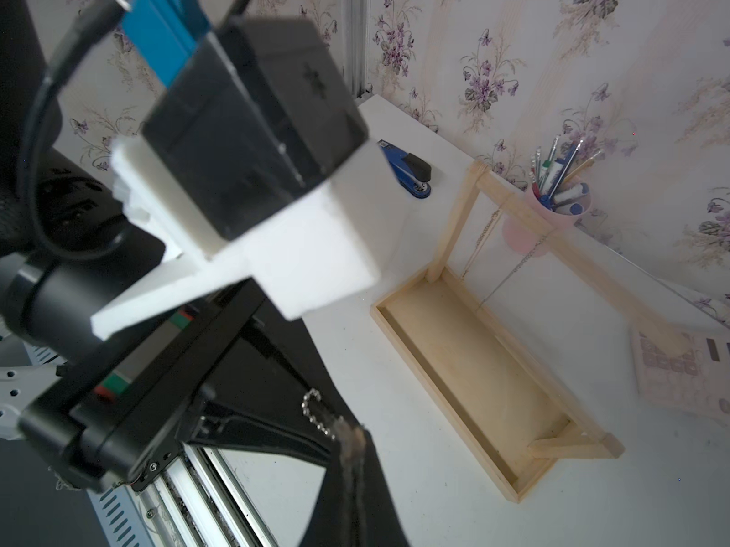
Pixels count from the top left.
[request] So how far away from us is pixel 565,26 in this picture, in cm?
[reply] 47.5 cm
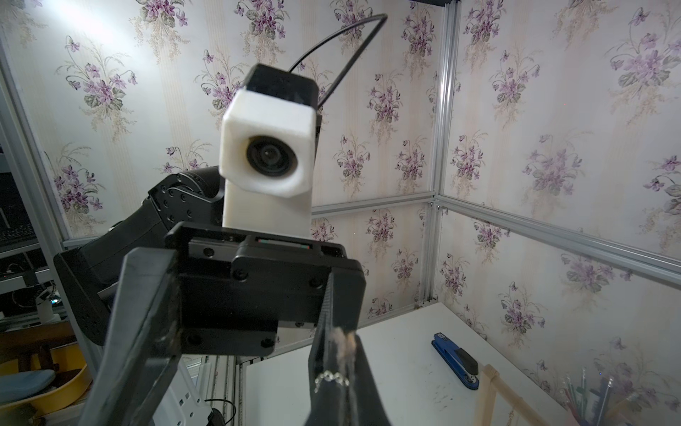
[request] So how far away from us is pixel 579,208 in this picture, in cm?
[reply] 51.9 cm
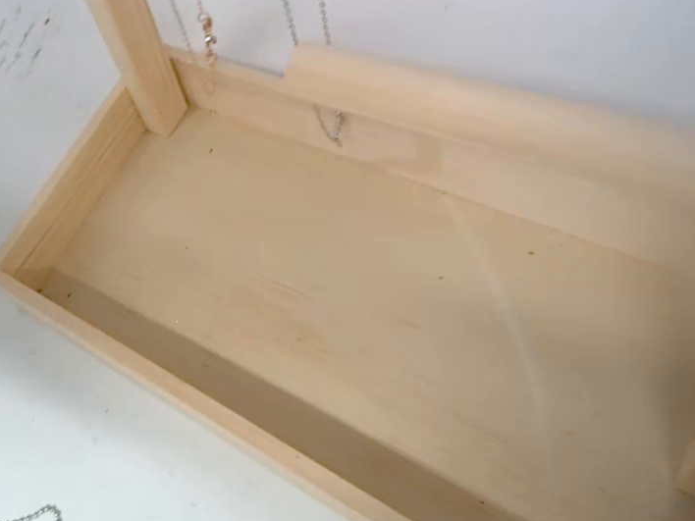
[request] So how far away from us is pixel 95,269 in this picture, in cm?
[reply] 32.0 cm
